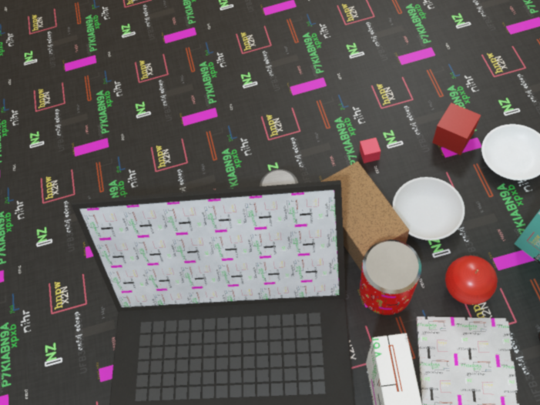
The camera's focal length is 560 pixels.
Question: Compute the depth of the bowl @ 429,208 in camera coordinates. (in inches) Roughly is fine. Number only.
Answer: 34

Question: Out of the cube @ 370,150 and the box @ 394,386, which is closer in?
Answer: box

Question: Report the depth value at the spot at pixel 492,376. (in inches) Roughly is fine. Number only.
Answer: 29

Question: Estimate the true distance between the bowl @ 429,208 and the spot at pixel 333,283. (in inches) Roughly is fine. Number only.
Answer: 8

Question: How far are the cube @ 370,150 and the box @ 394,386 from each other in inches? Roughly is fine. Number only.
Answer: 16

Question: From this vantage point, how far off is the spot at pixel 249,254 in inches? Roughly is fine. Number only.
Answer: 29

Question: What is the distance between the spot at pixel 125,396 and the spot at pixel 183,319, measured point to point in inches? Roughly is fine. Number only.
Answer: 5

